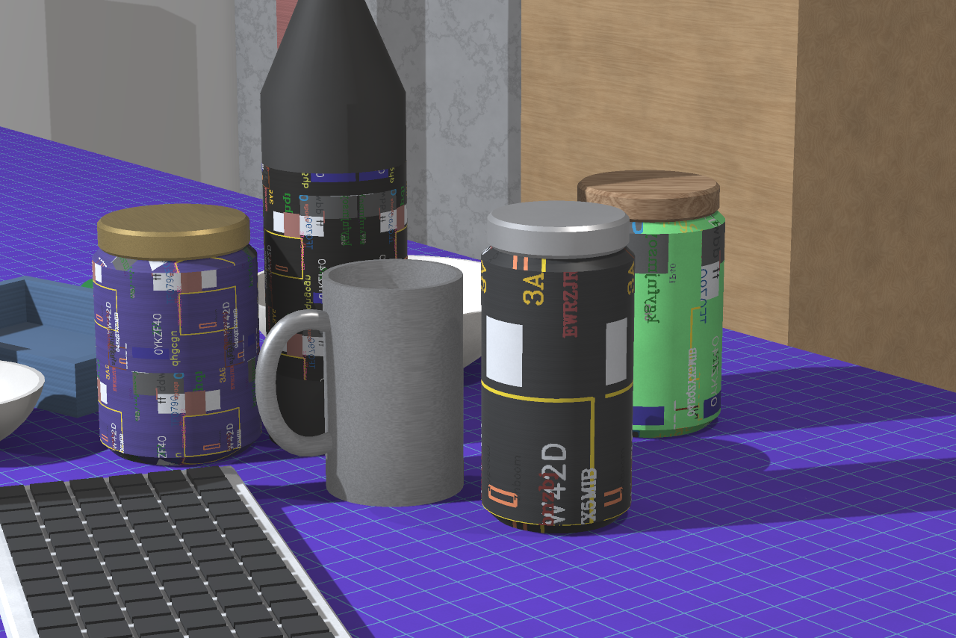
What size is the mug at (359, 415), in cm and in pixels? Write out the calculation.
Real size: about 12.3 cm
Endpoints: (358, 261), (360, 503)
Size in the image = sqrt((360 - 358)^2 + (503 - 261)^2) = 242 px
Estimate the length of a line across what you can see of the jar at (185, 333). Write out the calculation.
Real size: about 8.4 cm
Endpoints: (96, 336), (259, 332)
Size in the image = sqrt((259 - 96)^2 + (336 - 332)^2) = 163 px
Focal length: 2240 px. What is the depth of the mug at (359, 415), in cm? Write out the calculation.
Distance from the camera = focal length * real size / size in the image = 2240 * 12.3 / 242 = 113.9 cm
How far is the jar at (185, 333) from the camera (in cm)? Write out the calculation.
Distance from the camera = focal length * real size / size in the image = 2240 * 8.4 / 163 = 115.4 cm
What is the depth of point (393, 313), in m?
1.070
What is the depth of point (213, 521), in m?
1.031
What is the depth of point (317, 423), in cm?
117.3
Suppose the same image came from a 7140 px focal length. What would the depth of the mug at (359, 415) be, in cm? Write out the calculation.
Distance from the camera = focal length * real size / size in the image = 7140 * 12.3 / 242 = 362.9 cm
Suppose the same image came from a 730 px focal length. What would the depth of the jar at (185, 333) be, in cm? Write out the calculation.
Distance from the camera = focal length * real size / size in the image = 730 * 8.4 / 163 = 37.6 cm
